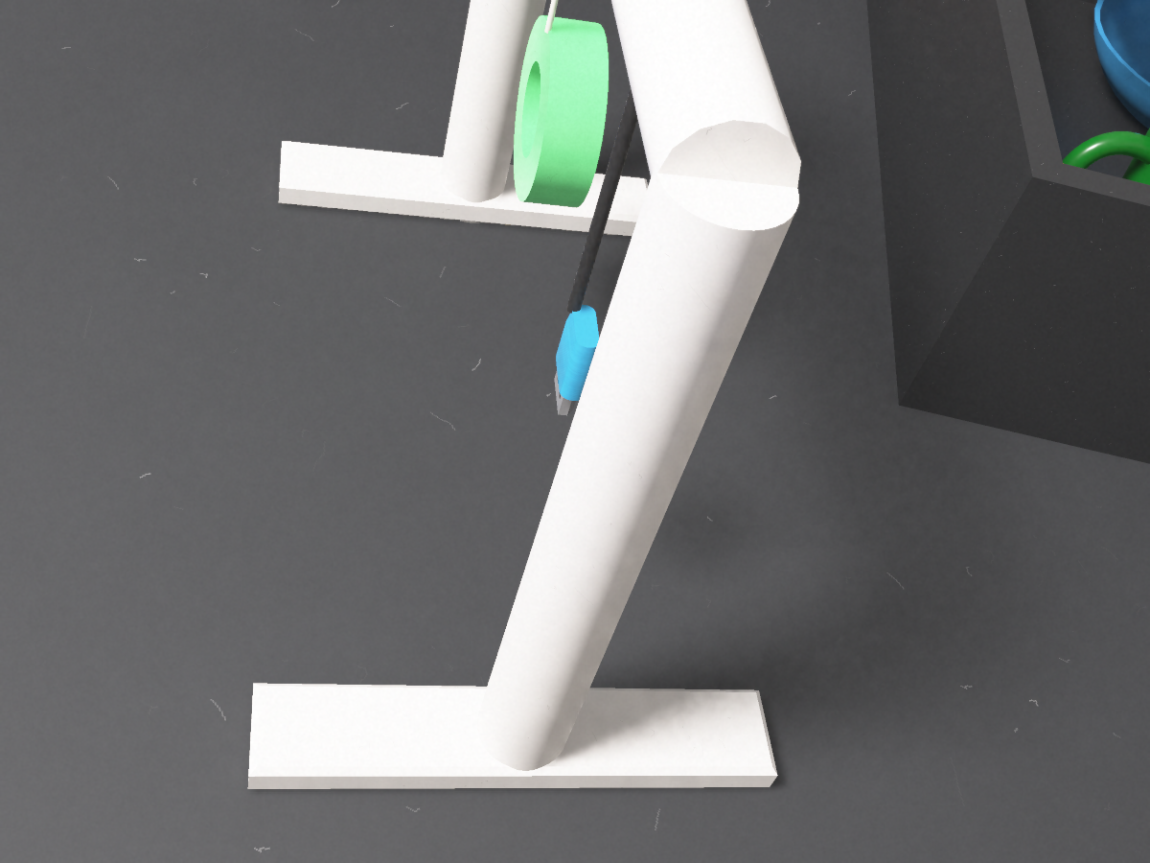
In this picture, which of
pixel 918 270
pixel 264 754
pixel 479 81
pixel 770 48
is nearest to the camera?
pixel 264 754

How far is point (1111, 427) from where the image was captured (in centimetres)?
55.2

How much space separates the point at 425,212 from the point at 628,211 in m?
0.09

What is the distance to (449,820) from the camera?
1.301 feet

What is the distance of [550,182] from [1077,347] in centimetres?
22.5

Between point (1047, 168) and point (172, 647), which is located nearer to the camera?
point (172, 647)

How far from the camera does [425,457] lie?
0.48 meters

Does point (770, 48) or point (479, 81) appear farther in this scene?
point (770, 48)

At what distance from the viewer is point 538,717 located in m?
0.38

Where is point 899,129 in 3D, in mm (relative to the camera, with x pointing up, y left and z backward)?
(145, -156, -647)

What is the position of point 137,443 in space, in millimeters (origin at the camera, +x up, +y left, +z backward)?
(-4, 150, -461)

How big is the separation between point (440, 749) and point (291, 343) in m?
0.18

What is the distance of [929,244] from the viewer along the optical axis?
1.850ft

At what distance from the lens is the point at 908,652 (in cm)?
47.3

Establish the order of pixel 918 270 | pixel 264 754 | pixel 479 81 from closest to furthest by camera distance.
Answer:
pixel 264 754 → pixel 479 81 → pixel 918 270

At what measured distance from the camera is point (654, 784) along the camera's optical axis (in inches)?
16.30

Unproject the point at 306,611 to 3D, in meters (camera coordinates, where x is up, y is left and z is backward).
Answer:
(-0.058, 0.086, -0.432)

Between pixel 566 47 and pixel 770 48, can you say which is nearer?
pixel 566 47

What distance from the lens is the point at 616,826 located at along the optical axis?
1.334 feet

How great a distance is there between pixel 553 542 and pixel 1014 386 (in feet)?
0.94

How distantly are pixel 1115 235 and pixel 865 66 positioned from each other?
0.28 m

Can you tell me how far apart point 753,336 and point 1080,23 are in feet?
1.28

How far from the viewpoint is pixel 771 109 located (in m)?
0.25
